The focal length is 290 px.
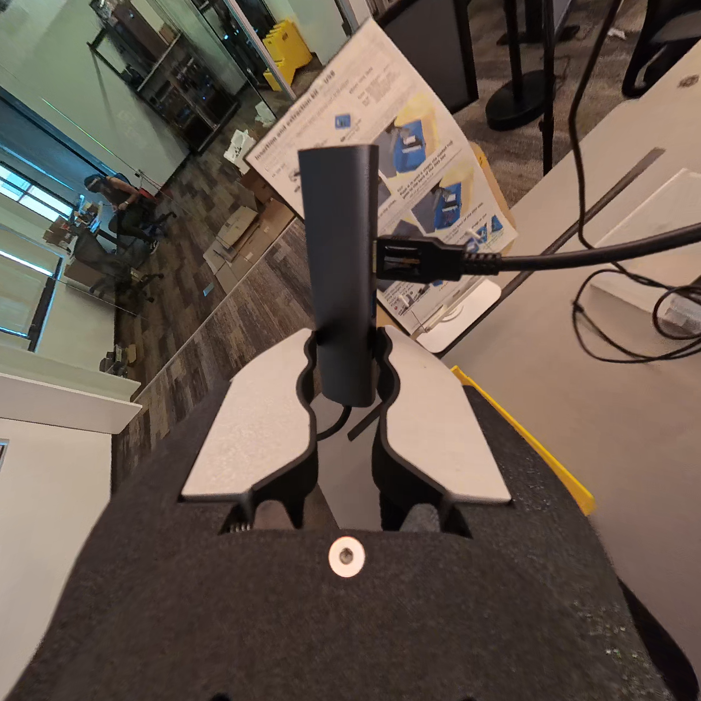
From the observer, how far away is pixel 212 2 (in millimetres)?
4052

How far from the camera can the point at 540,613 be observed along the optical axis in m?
0.043

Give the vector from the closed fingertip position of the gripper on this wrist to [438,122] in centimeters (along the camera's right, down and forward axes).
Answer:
(14.2, -35.8, 32.8)

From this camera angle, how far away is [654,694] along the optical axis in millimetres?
40

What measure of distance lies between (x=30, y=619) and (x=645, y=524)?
2.927m

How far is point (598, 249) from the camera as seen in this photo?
104mm

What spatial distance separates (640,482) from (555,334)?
28.2cm

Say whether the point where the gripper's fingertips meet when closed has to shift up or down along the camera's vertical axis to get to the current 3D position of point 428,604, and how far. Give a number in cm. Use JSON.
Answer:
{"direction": "down", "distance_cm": 4.7}

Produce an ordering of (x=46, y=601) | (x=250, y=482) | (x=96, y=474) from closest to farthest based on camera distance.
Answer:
1. (x=250, y=482)
2. (x=46, y=601)
3. (x=96, y=474)

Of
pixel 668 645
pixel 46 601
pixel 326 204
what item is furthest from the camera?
pixel 46 601

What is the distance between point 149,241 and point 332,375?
5699mm

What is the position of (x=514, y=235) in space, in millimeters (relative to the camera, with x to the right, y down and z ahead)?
(321, -225, 575)

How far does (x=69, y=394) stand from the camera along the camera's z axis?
98.35 inches

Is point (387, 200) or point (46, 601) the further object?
point (46, 601)

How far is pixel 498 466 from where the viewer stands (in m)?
0.069

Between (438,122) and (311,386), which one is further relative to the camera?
(438,122)

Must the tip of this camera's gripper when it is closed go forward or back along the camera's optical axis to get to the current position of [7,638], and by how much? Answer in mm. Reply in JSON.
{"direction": "forward", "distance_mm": 1457}

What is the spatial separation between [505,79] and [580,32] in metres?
0.428

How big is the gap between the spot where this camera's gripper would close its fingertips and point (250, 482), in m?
0.090

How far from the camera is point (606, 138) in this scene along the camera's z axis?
718 mm

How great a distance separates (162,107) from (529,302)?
6.879 meters

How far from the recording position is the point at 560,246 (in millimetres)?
673

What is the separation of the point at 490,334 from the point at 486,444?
66.8 cm

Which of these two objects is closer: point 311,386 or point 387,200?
point 311,386

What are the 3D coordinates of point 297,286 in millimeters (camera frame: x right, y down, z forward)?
(-423, -517, 2358)

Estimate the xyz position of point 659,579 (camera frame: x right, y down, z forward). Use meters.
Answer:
(0.437, 0.324, 0.416)

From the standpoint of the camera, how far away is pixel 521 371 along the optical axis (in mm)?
613
